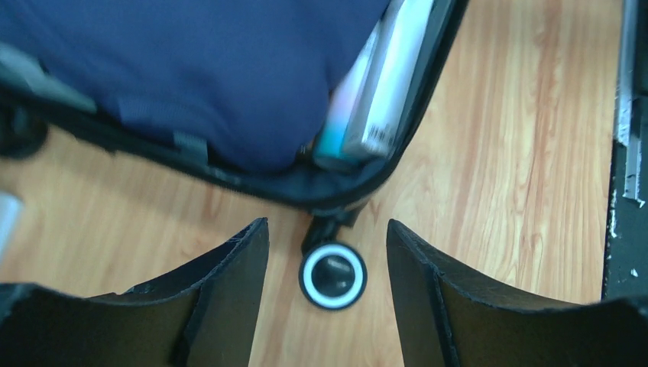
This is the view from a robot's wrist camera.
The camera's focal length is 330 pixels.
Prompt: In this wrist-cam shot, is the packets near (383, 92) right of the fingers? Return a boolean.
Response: true

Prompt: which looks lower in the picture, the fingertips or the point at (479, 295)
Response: the point at (479, 295)

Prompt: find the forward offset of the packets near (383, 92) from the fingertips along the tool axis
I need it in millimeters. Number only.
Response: 91

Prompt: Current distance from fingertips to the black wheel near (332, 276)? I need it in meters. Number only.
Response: 0.146

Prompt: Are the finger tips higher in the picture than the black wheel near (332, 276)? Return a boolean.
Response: true

